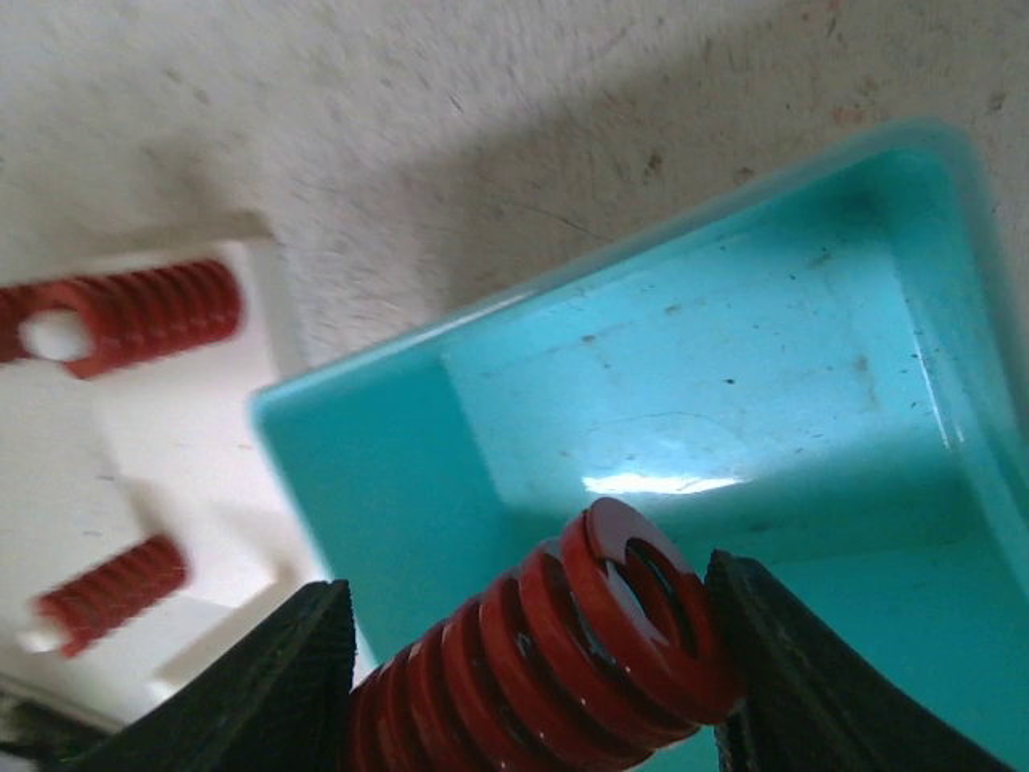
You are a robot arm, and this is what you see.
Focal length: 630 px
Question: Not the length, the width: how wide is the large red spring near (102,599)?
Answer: I'd put it at 2.5 centimetres.

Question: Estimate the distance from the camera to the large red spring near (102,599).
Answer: About 25.3 centimetres from the camera.

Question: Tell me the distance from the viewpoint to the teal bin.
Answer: Approximately 15.7 centimetres.

